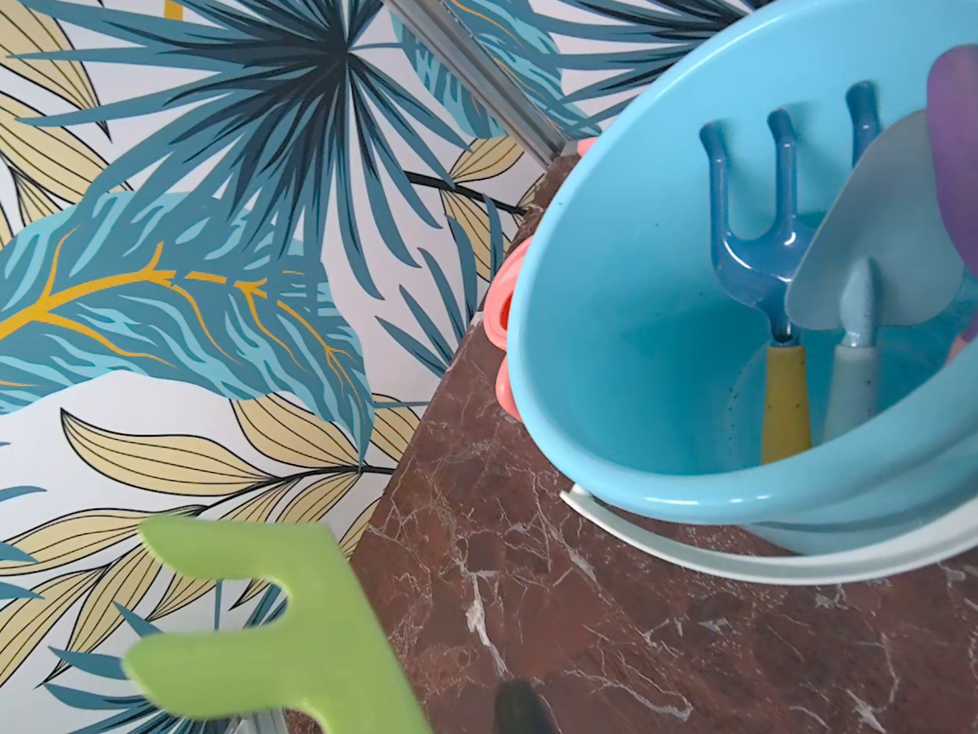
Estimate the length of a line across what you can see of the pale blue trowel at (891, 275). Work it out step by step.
Real size ≈ 6.7 cm
Edges: (808, 250), (955, 295)
Apparent size = √((955 - 808)² + (295 - 250)²) = 154 px
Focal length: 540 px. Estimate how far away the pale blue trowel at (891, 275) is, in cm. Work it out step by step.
Distance from the camera = focal length × real size / apparent size = 540 × 6.7 / 154 = 23.5 cm
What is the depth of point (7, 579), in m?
0.55
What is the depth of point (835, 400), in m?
0.27
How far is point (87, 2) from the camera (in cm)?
47.2
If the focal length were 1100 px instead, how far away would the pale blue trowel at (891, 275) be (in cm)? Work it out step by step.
Distance from the camera = focal length × real size / apparent size = 1100 × 6.7 / 154 = 47.9 cm
